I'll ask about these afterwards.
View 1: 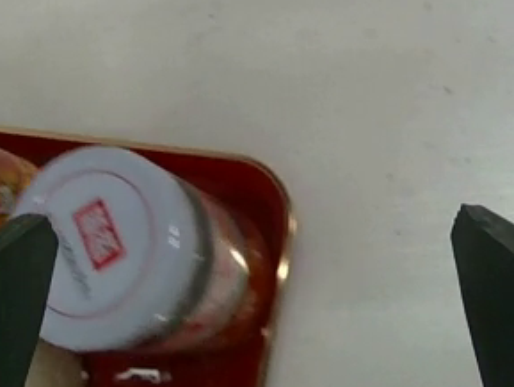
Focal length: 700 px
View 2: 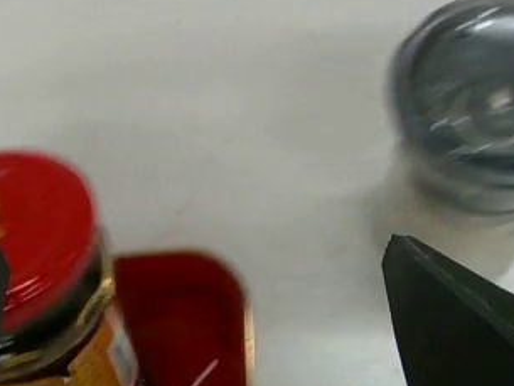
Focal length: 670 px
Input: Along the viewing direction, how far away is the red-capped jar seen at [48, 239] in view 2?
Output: 0.181 m
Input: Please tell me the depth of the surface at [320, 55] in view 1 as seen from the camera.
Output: 0.310 m
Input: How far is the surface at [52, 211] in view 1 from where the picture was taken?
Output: 0.220 m
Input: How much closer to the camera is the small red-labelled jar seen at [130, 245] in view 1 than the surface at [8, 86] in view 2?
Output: 0.159 m
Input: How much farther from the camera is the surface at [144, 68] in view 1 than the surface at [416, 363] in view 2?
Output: 0.209 m
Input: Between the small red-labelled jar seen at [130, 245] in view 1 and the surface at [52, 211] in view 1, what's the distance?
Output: 0.030 m
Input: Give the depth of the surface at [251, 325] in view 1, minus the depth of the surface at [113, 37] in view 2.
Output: -0.090 m
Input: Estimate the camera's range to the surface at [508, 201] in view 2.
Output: 0.190 m
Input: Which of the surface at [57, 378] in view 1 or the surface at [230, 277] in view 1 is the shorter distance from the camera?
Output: the surface at [230, 277] in view 1
